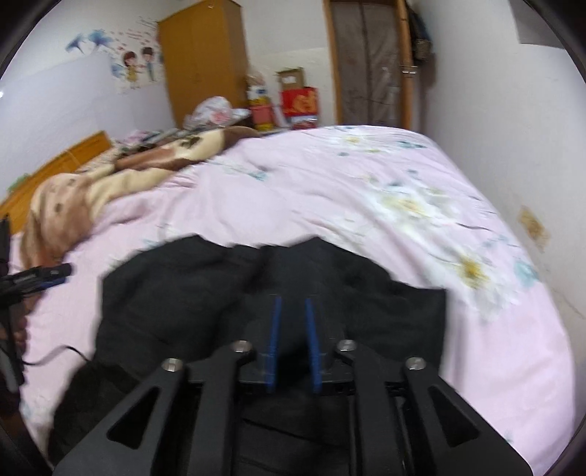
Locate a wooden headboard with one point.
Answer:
(55,165)

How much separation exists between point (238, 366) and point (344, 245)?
32.6cm

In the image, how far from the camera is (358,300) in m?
0.221

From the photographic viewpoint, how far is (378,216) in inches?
15.80

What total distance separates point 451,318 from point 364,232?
21.2 centimetres

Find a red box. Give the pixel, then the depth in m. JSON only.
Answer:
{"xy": [299, 103], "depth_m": 2.095}

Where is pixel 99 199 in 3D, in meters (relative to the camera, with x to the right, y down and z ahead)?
(-0.719, -0.175, 0.605)

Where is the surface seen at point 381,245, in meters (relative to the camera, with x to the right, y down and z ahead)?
(0.148, -0.002, 0.353)

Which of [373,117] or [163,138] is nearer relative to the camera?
[163,138]

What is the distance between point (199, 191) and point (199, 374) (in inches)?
25.63

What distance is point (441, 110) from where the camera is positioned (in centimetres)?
142.5

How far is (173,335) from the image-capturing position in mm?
196

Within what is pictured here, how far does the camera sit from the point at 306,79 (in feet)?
6.568

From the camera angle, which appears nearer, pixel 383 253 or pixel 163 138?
pixel 383 253

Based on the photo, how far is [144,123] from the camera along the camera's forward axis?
5.146 ft

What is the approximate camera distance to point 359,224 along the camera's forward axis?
0.402 m

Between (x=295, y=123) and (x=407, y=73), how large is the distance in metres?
1.351

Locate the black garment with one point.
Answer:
(256, 293)

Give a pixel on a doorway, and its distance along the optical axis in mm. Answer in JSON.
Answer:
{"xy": [370, 62], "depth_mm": 1914}

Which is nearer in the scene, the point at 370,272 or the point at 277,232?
the point at 370,272

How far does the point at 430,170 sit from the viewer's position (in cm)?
48.4

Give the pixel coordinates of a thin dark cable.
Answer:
[66, 348]

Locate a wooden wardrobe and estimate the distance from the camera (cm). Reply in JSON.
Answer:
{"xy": [201, 62], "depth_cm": 154.5}
